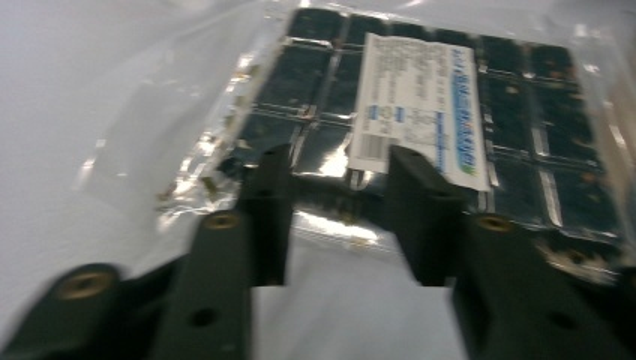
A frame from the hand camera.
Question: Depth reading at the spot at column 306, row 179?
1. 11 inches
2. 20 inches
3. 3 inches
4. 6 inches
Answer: 4

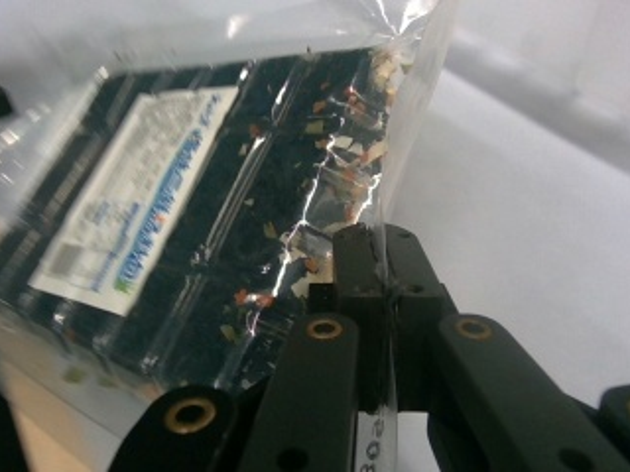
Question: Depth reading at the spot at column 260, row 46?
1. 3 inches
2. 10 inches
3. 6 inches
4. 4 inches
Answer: 2

